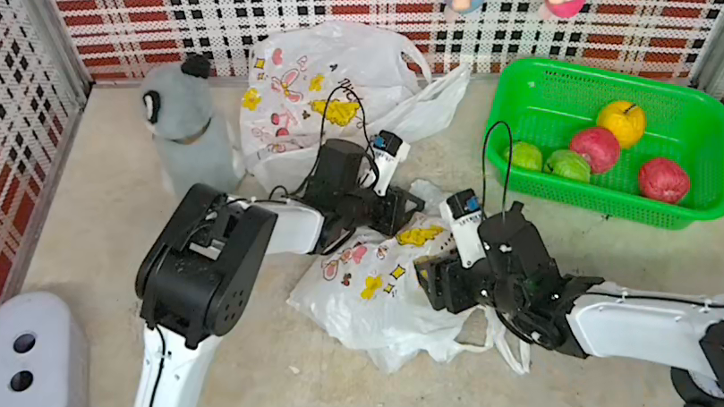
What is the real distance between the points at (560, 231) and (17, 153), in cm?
88.6
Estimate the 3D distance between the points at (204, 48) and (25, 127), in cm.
33.8
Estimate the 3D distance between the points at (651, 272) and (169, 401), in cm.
71.4
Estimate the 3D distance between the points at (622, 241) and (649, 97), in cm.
25.5
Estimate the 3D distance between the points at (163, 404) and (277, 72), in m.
0.646
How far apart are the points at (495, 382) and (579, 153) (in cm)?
39.0
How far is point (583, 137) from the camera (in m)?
1.056
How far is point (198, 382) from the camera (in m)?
0.649
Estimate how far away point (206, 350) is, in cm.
61.9
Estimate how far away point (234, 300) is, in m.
0.602
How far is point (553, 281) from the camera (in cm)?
73.4
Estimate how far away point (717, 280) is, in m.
0.980
